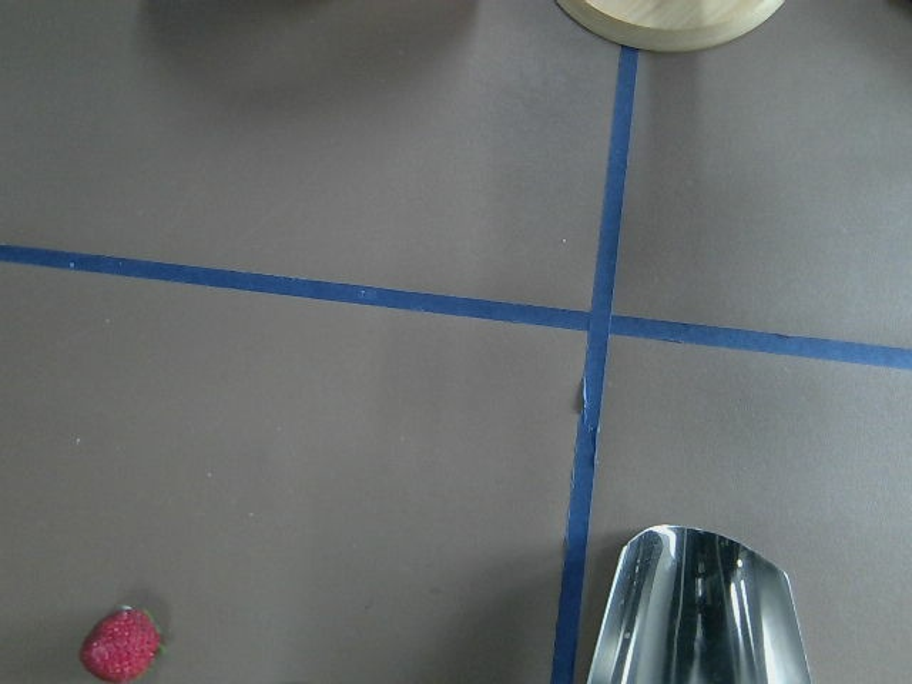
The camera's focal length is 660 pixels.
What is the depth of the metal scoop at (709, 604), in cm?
28.7
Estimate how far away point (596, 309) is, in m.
0.34
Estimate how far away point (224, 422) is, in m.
0.34
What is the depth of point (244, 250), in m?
0.36
